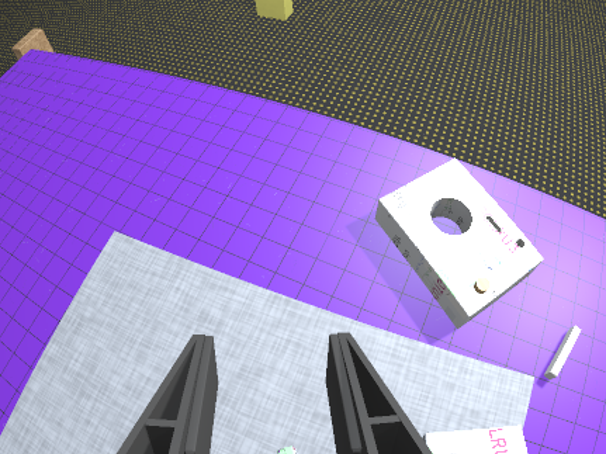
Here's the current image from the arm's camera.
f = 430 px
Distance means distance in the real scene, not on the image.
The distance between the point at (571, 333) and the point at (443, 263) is 5.5 in.
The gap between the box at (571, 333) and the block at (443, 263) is 2.6 in.
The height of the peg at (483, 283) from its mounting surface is 0.3 in.
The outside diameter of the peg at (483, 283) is 0.5 in.
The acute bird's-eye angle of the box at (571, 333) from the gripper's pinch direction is 45°.
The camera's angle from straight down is 31°.
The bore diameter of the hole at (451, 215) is 1.6 in.
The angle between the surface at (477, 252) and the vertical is 90°.
